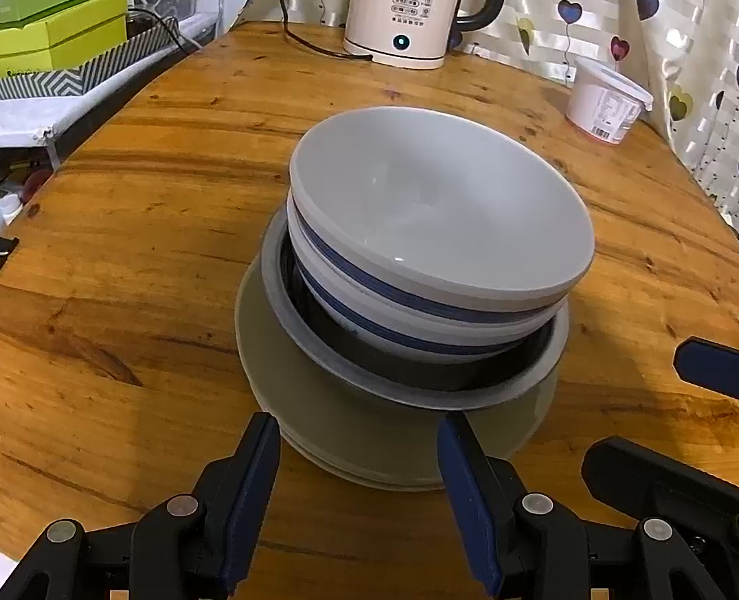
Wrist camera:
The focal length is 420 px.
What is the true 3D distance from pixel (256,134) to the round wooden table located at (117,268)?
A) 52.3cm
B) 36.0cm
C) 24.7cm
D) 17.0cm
D

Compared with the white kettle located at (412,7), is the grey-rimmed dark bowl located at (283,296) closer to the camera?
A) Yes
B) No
A

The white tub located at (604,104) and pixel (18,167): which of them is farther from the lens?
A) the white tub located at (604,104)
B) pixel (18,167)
B

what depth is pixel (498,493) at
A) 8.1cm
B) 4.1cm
A

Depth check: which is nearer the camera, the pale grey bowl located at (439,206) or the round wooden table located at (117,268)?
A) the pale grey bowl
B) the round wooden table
A

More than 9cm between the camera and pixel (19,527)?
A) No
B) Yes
B

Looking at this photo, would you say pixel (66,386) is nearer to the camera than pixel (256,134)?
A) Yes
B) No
A

